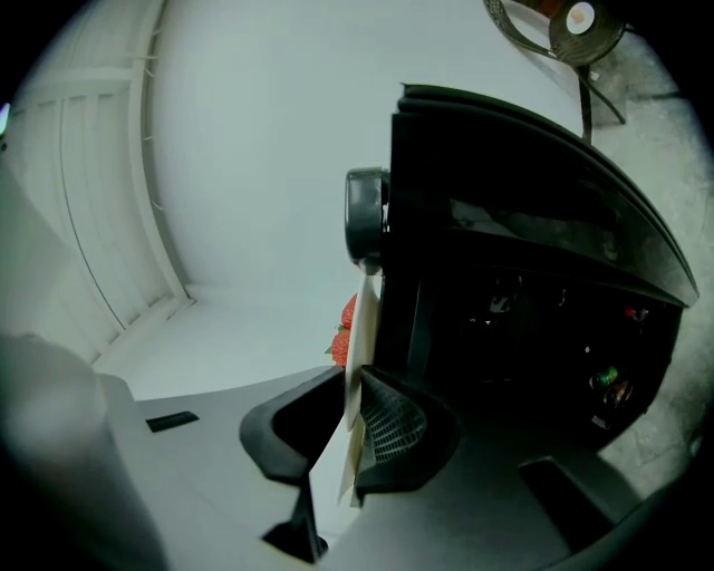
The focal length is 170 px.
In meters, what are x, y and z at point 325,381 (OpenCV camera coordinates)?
(-0.018, 0.056, 0.088)

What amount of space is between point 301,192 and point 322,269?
387 mm

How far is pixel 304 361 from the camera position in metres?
0.758

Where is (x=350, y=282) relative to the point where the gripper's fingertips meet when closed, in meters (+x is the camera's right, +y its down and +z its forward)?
(-0.025, -0.058, 0.769)

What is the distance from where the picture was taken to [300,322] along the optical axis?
3.205 ft

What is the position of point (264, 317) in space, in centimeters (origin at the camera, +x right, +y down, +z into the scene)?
(-60.2, 22.0, 101.7)

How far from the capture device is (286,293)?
0.971 metres

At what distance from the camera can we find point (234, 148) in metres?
0.585

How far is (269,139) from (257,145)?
0.232 ft

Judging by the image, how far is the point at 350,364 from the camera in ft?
0.337

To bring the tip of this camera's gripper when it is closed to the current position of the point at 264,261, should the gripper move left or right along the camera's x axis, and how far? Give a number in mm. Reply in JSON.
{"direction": "left", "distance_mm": 520}

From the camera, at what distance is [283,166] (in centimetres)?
63.0

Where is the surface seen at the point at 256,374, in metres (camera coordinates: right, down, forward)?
(-0.486, 0.436, 0.687)

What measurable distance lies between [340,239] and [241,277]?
0.730 meters

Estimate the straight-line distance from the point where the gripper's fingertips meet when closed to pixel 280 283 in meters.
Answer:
0.955

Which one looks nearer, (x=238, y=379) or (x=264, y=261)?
(x=238, y=379)

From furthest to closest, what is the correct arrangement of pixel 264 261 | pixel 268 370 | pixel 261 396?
pixel 264 261
pixel 268 370
pixel 261 396

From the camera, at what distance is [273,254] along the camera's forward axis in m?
0.865

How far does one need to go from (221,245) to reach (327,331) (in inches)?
33.82

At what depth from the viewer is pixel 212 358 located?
729 millimetres

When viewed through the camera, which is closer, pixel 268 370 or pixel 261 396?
pixel 261 396

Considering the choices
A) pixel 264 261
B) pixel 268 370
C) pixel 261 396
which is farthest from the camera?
pixel 264 261

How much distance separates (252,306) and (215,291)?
374 mm

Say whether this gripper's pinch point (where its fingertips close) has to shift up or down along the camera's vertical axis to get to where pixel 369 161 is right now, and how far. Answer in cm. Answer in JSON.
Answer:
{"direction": "up", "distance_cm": 54.5}

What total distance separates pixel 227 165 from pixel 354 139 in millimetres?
660

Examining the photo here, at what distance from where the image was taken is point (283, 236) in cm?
80.7

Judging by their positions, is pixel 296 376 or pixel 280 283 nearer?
pixel 296 376
